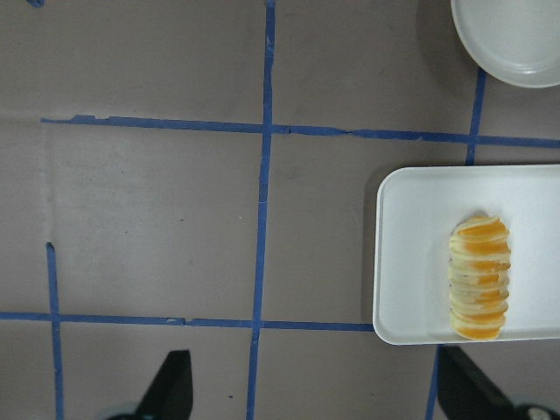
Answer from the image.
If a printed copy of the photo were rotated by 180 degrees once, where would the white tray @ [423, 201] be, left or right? Left
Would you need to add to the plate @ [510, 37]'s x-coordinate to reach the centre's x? No
